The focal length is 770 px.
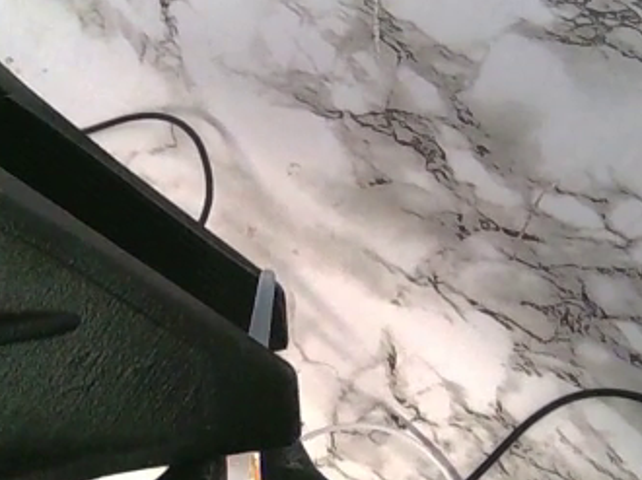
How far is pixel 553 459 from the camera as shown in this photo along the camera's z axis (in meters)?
0.242

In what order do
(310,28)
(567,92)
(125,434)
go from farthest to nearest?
1. (310,28)
2. (567,92)
3. (125,434)

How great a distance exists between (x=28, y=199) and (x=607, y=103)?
220 millimetres

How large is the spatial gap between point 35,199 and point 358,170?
19.4 cm

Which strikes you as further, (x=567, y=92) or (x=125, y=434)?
(x=567, y=92)

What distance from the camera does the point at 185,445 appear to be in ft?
0.341

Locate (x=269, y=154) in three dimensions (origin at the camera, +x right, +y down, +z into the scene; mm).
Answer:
(-20, -31, 292)

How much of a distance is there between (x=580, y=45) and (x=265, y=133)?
4.44 inches

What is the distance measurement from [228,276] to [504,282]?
0.146 meters

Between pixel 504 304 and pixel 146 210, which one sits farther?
pixel 504 304

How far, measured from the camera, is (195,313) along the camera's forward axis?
0.334 ft

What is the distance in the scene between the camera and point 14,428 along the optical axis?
0.099 m

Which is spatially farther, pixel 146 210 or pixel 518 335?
pixel 518 335

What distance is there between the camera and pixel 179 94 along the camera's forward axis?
1.010ft

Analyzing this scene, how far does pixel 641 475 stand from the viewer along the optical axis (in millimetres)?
236

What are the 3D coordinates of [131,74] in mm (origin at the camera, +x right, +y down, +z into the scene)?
(-78, -67, 316)

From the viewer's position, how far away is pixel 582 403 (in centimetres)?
24.5

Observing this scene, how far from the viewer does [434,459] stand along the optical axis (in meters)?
0.251

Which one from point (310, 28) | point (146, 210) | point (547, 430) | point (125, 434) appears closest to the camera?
point (125, 434)

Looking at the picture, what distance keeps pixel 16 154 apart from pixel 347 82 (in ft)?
0.593

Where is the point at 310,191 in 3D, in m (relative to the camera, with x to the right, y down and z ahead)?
(-0.004, -0.017, 0.285)

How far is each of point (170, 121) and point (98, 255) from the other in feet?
0.717

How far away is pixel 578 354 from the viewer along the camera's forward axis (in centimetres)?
24.9
